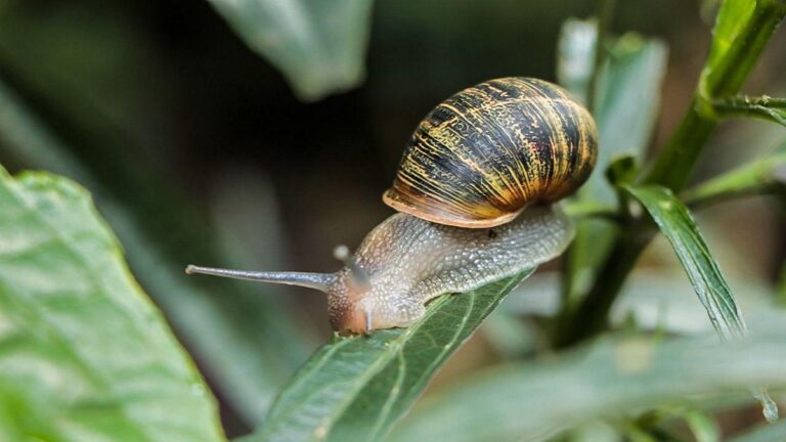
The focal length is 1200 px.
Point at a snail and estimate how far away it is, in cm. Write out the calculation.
Position in the image: (463, 206)
Opposite edges: (331, 310), (582, 107)
Span in the image = sqrt((582 - 331)**2 + (310 - 107)**2) = 323 px
Actual span ~ 4.1 cm
Depth = focal length * actual span / span in the image = 1200 * 4.1 / 323 = 15.2 cm
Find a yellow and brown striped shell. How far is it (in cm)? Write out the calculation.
Position in the image: (495, 155)
Opposite edges: (383, 195), (592, 118)
Span in the image = sqrt((592 - 383)**2 + (195 - 118)**2) = 223 px
Actual span ~ 2.8 cm
Depth = focal length * actual span / span in the image = 1200 * 2.8 / 223 = 15.1 cm
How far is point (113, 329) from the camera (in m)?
0.105
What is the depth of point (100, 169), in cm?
17.4
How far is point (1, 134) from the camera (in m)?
0.168
